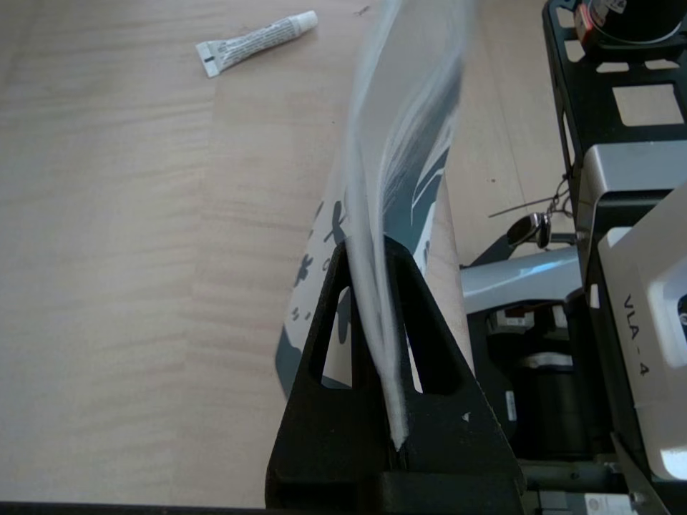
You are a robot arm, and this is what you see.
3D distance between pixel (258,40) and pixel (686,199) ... 28.5 centimeters
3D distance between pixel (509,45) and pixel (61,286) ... 145.6 centimeters
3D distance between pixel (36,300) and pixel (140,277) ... 5.0 centimeters
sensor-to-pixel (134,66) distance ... 28.2 centimeters
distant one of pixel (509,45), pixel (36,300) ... pixel (509,45)
